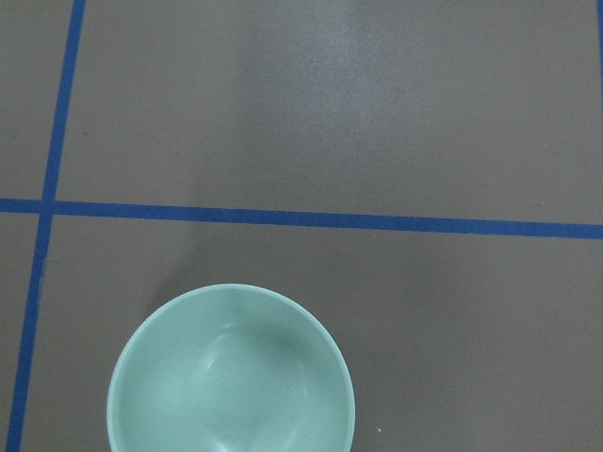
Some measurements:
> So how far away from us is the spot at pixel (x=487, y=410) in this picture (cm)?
28.3 cm
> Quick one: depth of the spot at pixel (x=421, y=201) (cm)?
30.3 cm
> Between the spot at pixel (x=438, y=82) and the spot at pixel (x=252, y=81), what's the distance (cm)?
13.5 cm
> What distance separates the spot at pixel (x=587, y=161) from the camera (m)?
0.302 m
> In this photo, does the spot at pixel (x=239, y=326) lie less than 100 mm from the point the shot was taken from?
no
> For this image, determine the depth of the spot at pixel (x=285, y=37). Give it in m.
0.322 m
